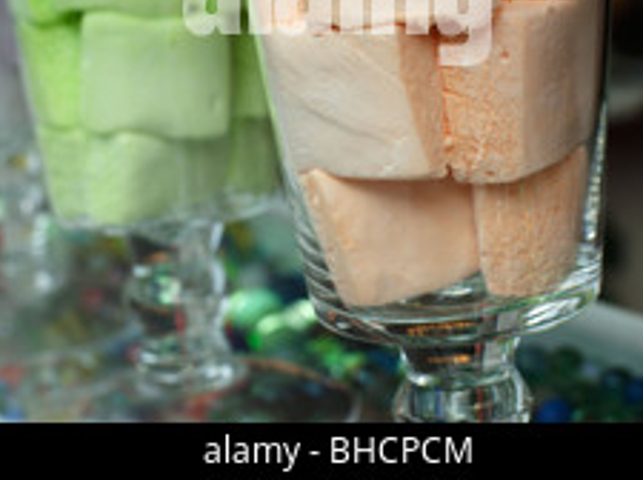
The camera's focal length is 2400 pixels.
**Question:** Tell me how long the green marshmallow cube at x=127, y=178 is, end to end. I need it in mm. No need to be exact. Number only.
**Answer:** 50

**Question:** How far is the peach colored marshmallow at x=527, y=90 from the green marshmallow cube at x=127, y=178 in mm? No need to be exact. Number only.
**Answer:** 185

